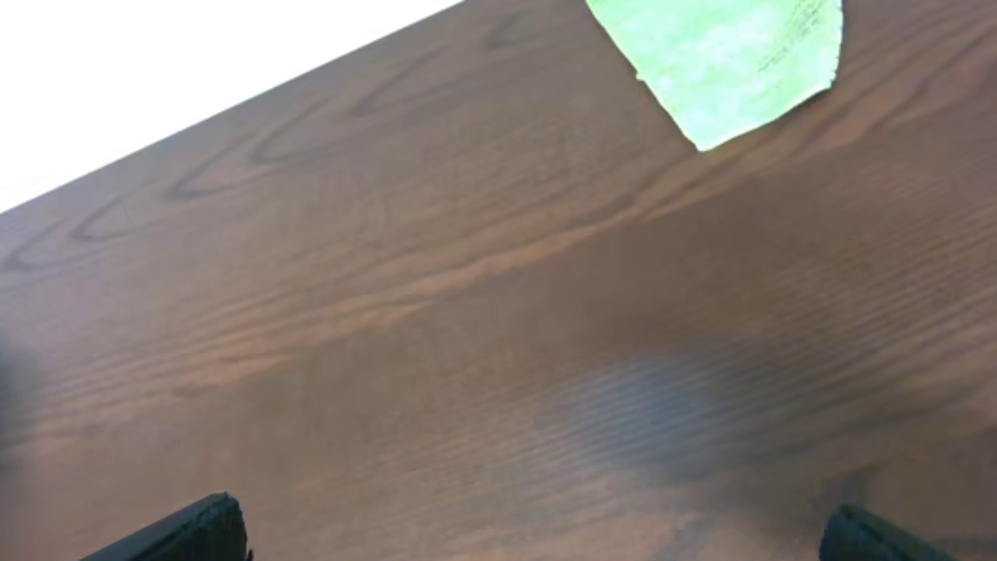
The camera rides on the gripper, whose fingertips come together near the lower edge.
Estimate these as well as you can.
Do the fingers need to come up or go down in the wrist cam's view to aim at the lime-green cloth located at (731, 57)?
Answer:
up
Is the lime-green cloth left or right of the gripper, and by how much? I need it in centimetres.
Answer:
13.8 to the right
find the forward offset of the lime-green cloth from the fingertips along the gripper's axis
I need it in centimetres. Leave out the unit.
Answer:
38.1
